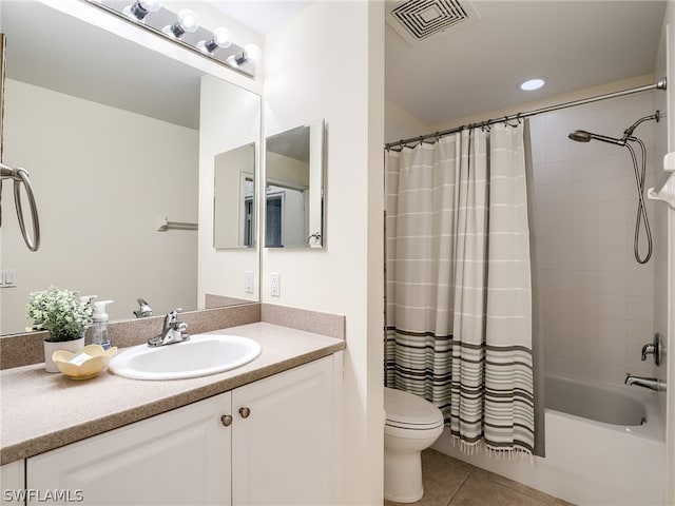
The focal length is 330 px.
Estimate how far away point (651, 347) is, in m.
1.854
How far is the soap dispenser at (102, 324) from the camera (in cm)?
118.7
